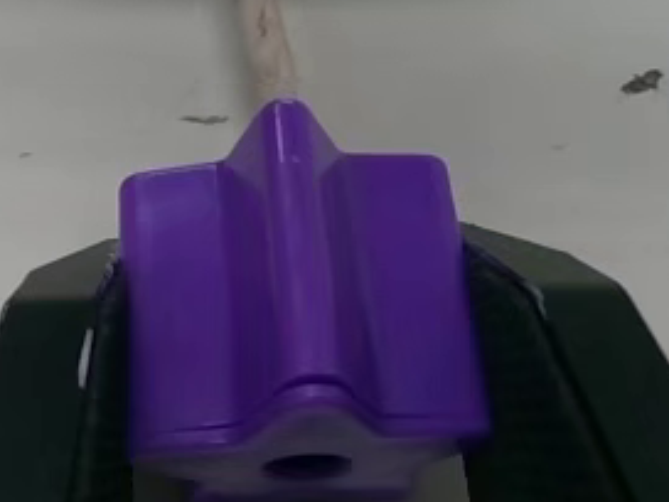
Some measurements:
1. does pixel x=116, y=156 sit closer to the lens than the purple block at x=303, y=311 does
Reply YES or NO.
NO
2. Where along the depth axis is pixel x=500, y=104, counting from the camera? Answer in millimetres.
Approximately 127 millimetres.
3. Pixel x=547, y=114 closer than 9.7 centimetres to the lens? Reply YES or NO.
NO
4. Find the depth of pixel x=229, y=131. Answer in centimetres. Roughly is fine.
Approximately 12 centimetres.
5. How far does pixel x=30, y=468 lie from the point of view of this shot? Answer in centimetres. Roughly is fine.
Its depth is about 6 centimetres.
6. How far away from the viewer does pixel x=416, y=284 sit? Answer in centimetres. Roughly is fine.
9 centimetres.
